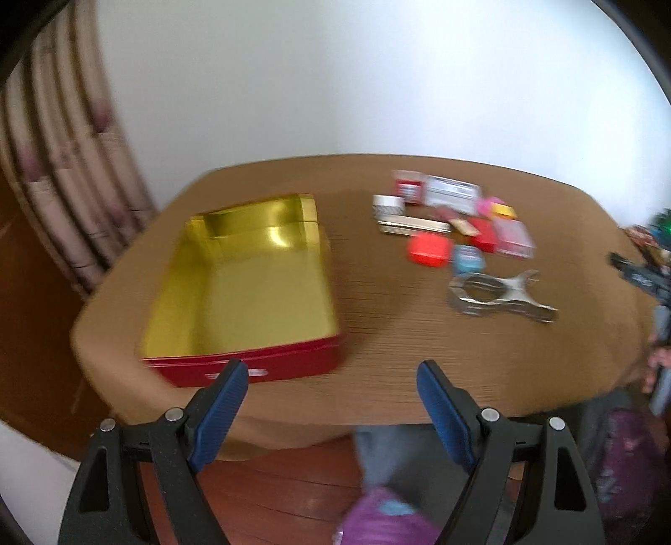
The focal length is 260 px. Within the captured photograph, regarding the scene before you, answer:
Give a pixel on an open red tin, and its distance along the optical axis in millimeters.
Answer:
[293,361], 186 millimeters

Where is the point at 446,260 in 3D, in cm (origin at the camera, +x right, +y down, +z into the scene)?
(13.4, -3.2, 28.2)

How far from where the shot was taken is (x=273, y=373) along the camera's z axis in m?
0.196

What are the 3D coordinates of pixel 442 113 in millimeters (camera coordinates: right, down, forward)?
(265, -419, 474)

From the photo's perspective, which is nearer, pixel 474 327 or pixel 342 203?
pixel 474 327

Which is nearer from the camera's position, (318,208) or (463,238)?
(463,238)

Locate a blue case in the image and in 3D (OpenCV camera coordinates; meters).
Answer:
(469, 258), at (0.158, -0.034, 0.267)

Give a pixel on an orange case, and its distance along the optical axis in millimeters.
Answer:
(427, 249), 287 millimeters

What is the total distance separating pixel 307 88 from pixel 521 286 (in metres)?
0.598

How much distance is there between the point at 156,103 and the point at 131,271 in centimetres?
56.5

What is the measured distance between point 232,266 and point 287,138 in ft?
1.453

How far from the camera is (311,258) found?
1.040ft

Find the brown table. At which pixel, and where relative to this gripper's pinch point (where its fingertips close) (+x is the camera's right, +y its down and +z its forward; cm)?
(377, 356), offset (4.0, 2.7, 9.0)

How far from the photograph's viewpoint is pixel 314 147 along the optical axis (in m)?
0.596

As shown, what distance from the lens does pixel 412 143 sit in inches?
21.64

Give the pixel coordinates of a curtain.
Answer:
[63,167]

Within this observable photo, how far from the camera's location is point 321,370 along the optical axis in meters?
0.207

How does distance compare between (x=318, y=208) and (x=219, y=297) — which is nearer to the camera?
(x=219, y=297)

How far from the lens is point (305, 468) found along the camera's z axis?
60.4 cm

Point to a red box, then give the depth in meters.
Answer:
(484,233), 0.300 meters

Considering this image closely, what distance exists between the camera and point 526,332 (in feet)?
0.695

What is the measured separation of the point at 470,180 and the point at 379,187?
8.42 inches

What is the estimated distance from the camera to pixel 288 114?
533 mm
